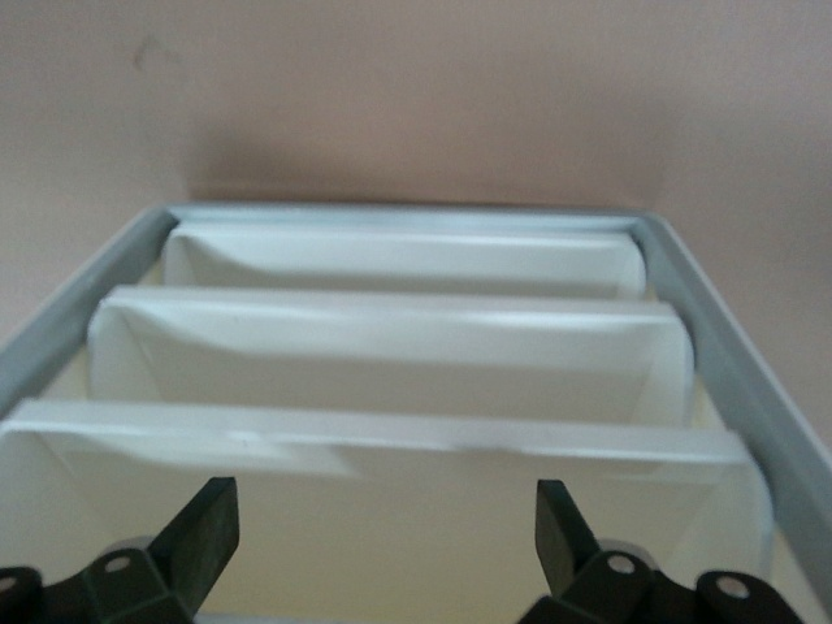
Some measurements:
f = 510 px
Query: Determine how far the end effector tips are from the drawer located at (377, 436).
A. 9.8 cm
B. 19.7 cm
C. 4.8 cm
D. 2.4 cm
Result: D
